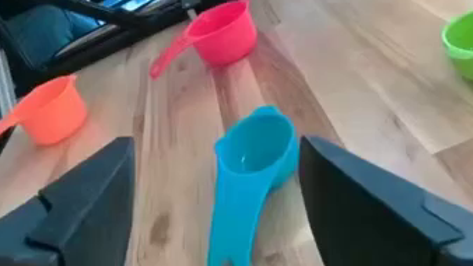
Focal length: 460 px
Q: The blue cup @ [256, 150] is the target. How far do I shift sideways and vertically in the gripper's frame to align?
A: Go 4.8 centimetres to the right and 12.1 centimetres down.
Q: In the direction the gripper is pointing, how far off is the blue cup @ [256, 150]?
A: Around 21.4 centimetres to go.
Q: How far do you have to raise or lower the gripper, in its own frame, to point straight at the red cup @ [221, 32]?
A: The gripper's vertical error to the red cup @ [221, 32], expressed in its own frame, is 7.4 centimetres down.
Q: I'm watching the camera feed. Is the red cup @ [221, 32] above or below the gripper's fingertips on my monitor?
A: In the photo, the red cup @ [221, 32] is above the gripper's fingertips.
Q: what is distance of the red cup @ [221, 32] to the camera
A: Maybe 49.8 centimetres.
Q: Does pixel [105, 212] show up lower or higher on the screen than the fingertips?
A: In the shot, pixel [105, 212] appears lower than the fingertips.
